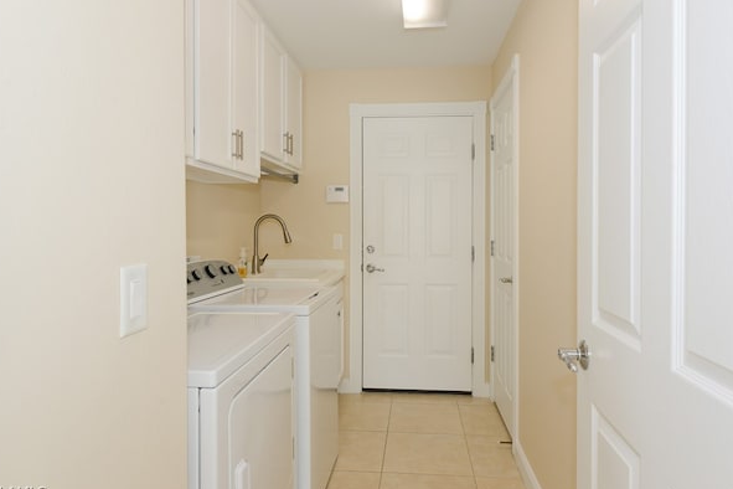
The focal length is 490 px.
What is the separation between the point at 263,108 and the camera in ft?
8.29

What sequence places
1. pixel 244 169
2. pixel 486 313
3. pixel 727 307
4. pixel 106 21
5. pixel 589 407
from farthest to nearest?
pixel 486 313 > pixel 244 169 > pixel 589 407 > pixel 106 21 > pixel 727 307

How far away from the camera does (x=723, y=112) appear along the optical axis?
606mm

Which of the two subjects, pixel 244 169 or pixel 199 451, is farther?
pixel 244 169

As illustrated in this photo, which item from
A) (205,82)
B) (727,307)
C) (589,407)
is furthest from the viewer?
(205,82)

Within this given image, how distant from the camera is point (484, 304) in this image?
3501mm

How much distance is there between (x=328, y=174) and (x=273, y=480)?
2.40m

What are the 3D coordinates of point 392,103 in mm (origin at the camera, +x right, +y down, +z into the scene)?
(188, -1021, 3517)

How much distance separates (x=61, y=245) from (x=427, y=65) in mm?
3174

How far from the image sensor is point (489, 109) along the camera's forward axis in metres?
3.42

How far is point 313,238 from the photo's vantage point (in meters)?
3.59

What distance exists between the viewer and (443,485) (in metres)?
2.33

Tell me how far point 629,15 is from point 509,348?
2290 millimetres

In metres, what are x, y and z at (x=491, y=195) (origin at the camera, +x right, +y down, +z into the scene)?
(0.87, -0.34, 3.38)

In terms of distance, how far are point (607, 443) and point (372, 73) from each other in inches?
120

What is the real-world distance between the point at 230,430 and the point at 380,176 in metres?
2.60

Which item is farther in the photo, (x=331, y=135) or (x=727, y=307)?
(x=331, y=135)

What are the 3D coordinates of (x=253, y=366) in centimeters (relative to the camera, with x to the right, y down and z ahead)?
(-31, 34, 134)

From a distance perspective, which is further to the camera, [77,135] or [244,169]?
[244,169]

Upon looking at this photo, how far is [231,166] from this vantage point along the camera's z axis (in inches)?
79.7

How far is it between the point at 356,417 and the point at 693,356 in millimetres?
2700

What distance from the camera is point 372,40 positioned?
9.77 ft

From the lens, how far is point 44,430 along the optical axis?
60 cm
